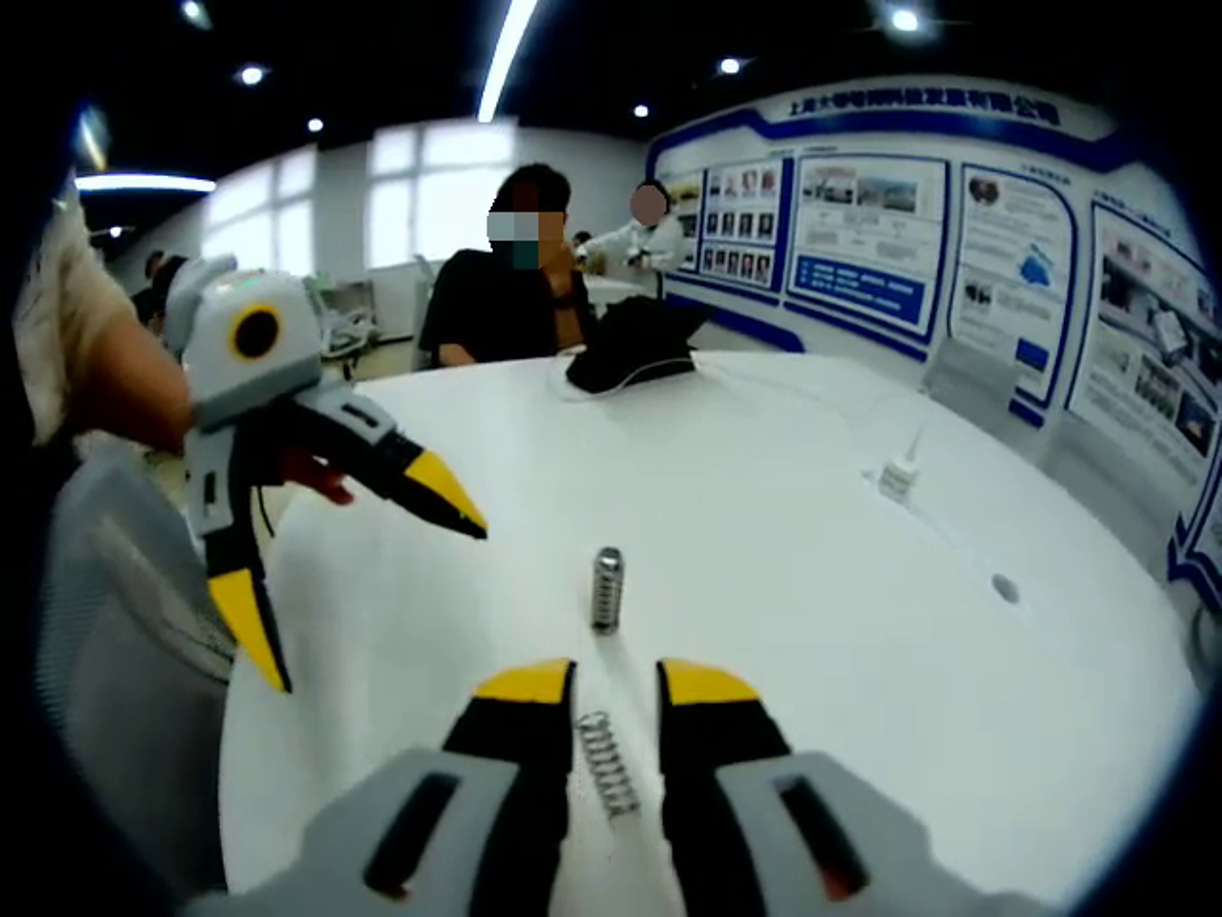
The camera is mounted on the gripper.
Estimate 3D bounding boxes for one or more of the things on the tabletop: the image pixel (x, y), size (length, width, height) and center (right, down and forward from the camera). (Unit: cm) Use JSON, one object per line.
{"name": "metal spring", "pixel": [608, 591], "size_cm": [1.3, 0.3, 4.1], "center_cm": [-0.2, 8.0, 20.2]}
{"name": "silver metal cylinder", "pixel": [606, 597], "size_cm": [1.4, 0.8, 5.6], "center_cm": [-0.2, 7.2, 20.0]}

